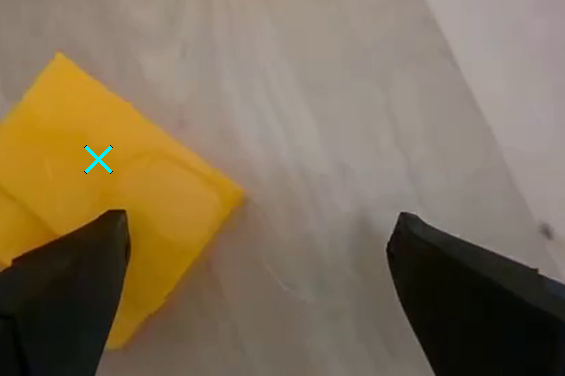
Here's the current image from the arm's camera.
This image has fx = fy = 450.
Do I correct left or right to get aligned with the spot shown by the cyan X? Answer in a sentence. It's left for the spot shown by the cyan X.
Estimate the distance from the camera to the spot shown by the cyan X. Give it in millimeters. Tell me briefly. Looks like 106 mm.
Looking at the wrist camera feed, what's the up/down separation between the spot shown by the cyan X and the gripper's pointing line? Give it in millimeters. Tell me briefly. Move 17 mm up.
